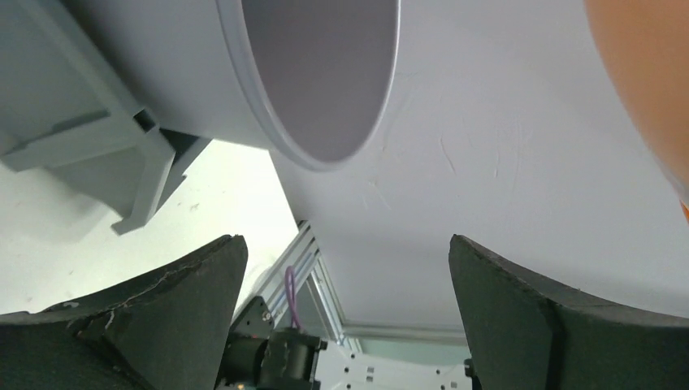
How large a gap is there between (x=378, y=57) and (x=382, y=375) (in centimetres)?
36.5

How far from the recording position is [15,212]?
0.29 meters

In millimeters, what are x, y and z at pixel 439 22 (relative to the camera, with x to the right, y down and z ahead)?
(131, -255, 506)

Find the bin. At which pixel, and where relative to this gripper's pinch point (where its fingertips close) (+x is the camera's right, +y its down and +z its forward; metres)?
(78,138), offset (-0.195, -0.062, 0.103)

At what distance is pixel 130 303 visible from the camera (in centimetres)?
7.6

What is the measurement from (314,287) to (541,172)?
1.586 feet

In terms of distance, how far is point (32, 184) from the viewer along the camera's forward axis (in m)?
0.31

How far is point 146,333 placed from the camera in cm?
7.7

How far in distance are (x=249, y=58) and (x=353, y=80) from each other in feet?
0.68

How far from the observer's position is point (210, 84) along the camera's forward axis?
0.640 ft

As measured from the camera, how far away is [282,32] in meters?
0.36

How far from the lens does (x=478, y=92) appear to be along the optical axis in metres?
0.53

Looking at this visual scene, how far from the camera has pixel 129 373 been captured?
7.1 cm

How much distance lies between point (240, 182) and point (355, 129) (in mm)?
289

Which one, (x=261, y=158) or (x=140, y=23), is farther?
(x=261, y=158)

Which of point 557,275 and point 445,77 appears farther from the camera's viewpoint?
point 557,275

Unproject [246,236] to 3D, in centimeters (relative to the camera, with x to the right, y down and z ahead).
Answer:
(-16.4, 5.9, 56.4)

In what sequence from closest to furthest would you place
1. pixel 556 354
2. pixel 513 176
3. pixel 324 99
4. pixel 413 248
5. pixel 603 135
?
pixel 556 354, pixel 324 99, pixel 603 135, pixel 513 176, pixel 413 248
